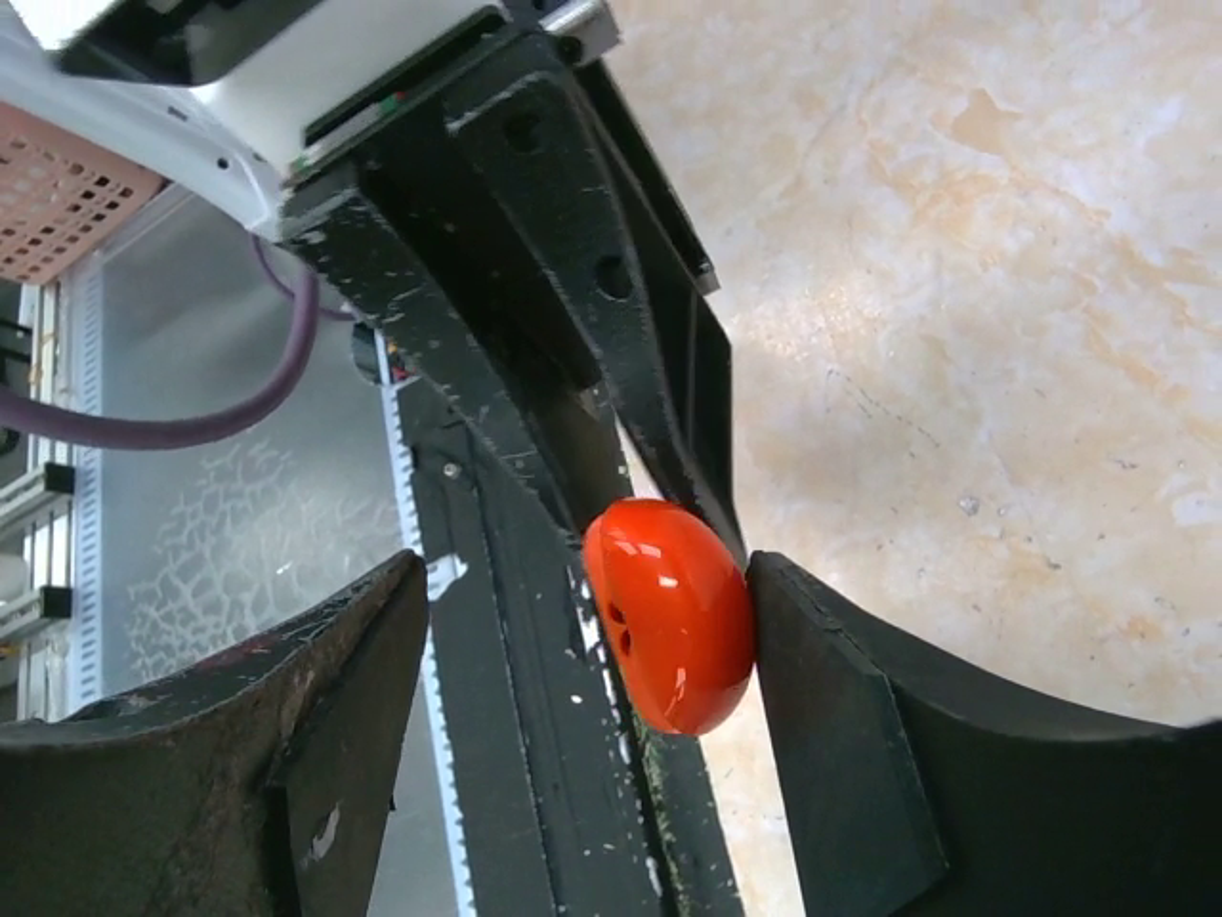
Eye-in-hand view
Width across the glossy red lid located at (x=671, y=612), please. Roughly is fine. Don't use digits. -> Three centimetres.
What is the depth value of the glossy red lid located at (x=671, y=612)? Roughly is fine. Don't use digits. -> Fourteen centimetres.
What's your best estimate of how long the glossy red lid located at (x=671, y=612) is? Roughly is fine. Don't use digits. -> Five centimetres.
